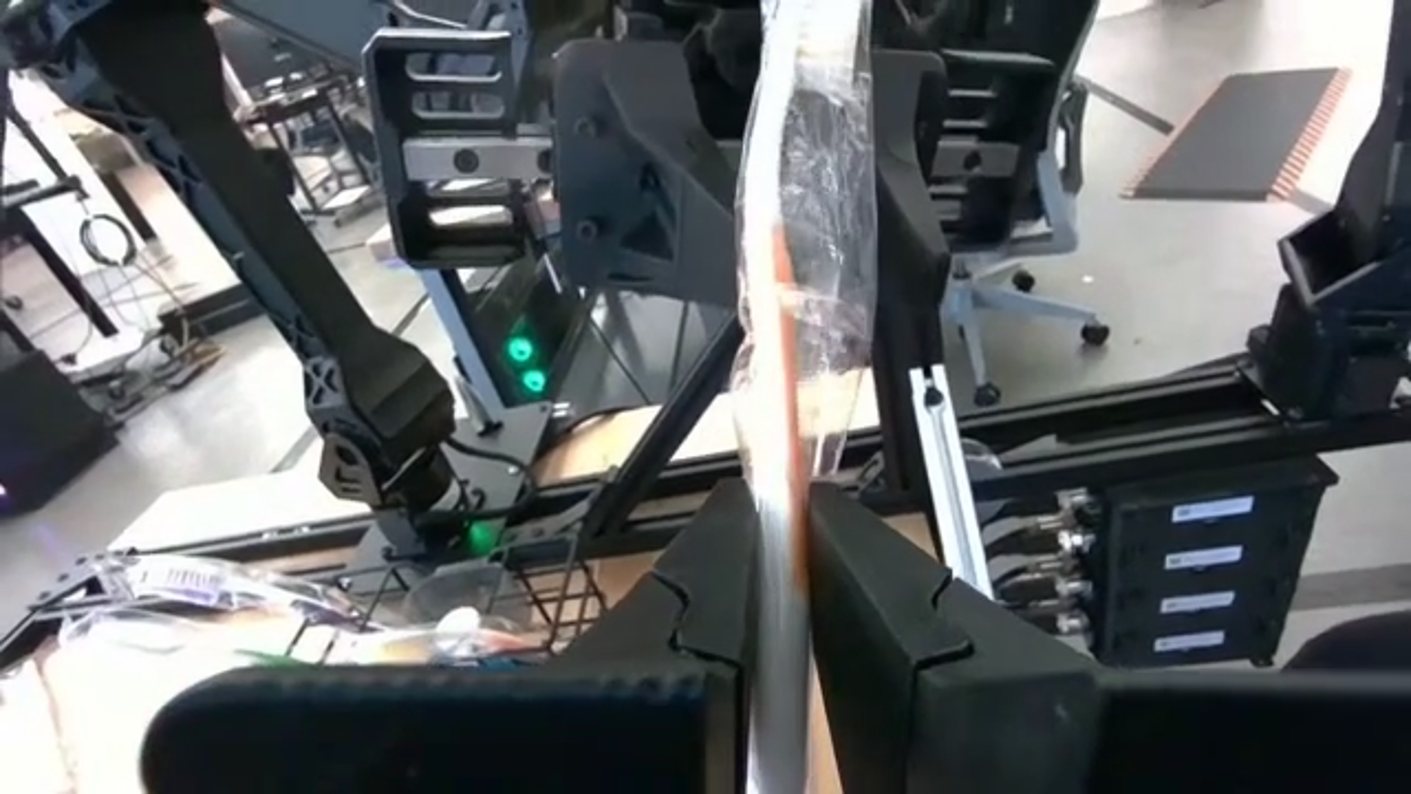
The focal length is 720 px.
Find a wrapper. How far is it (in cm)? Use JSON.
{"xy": [805, 199], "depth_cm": 11.5}
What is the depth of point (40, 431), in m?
2.729
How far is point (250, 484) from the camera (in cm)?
71.4
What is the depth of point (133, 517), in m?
2.433
